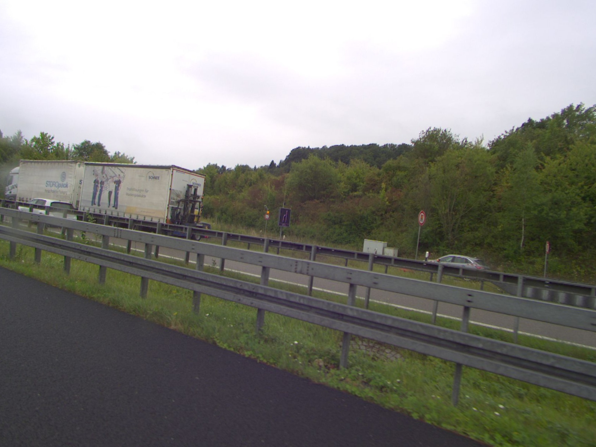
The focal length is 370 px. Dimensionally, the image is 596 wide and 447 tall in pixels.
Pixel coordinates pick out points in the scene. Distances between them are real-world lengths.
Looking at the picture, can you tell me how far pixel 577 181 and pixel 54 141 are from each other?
7774cm

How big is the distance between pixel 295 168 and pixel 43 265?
52.5 m

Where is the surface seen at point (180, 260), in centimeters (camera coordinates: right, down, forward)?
(-347, 106, 1060)

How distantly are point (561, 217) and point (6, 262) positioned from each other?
31922 mm

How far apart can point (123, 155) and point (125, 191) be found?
27019 mm

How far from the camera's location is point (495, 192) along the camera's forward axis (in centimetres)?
3510

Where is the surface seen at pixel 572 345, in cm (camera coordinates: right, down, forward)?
(475, 205, 660)

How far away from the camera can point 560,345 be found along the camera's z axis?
253 inches

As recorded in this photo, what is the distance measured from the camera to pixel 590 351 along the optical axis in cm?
621

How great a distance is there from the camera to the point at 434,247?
3580 centimetres

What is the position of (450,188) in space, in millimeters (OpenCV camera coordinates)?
(13683, -2990, 34062)

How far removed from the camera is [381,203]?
144ft

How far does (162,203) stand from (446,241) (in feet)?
85.8

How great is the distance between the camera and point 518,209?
101 ft

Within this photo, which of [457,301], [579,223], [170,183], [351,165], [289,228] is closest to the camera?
[457,301]

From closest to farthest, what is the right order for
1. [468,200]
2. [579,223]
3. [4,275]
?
[4,275]
[579,223]
[468,200]

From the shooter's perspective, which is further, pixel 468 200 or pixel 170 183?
pixel 468 200

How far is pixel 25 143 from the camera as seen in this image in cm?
5669

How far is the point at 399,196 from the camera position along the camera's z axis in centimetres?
4299

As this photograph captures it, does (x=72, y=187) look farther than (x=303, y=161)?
No

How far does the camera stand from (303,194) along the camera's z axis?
59.7 m

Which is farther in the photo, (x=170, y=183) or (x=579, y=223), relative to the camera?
(x=579, y=223)

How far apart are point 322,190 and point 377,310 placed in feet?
168
